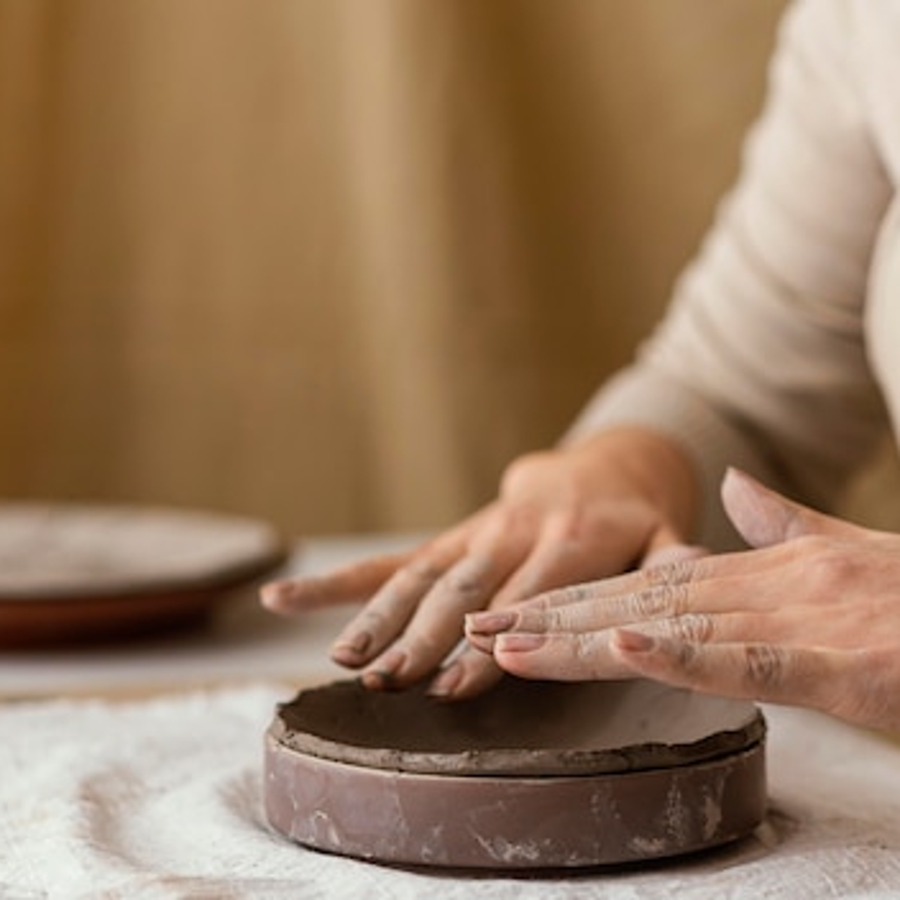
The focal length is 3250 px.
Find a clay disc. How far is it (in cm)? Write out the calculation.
Pixel: (517, 775)
Edges: (267, 775), (763, 770)
Apparent size = sqrt((763 - 267)^2 + (775 - 770)^2) = 496 px
Actual size: about 14.3 cm
Distance from the camera = focal length * actual size / apparent size = 3250 * 14.3 / 496 = 93.7 cm
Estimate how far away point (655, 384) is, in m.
1.377
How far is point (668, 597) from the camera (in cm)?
95.6
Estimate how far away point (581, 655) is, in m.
0.937
